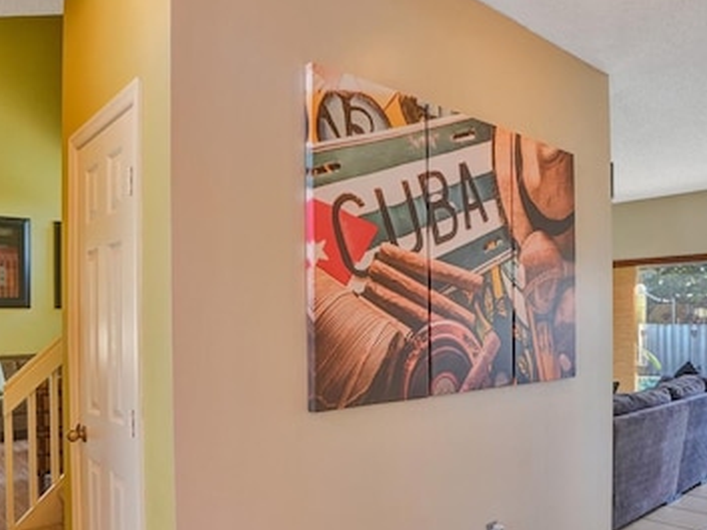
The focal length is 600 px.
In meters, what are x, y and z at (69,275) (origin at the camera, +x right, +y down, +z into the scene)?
(-1.15, 0.04, 2.37)

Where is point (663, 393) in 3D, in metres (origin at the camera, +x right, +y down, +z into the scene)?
(2.17, 0.92, 4.36)

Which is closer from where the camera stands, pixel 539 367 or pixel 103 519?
pixel 103 519

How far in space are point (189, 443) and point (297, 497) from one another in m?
0.45

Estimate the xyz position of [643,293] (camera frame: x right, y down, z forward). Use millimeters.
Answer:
(3383, 360, 7376)

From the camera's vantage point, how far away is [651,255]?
7154 mm

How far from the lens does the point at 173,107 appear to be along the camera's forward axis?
5.63 ft

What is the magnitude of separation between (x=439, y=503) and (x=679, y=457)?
2.89 meters

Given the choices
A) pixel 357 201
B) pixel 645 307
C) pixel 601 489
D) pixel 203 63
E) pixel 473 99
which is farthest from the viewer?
pixel 645 307

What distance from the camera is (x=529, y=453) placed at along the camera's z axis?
2.82m

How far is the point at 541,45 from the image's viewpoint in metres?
3.11

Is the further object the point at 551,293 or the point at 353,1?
the point at 551,293

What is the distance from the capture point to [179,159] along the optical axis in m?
1.71

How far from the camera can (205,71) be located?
1.79m

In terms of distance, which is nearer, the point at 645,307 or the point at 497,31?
the point at 497,31

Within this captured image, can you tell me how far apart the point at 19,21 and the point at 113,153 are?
702 cm

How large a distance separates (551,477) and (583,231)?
1.27 meters

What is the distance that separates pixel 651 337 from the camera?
725 centimetres

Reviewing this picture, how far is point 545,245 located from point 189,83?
1.87 metres

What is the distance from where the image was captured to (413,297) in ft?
7.46

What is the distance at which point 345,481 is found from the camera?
2040 mm

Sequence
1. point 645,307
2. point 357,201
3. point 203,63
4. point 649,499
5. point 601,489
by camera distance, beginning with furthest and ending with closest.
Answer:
point 645,307
point 649,499
point 601,489
point 357,201
point 203,63

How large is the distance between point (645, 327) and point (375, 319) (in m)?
6.16
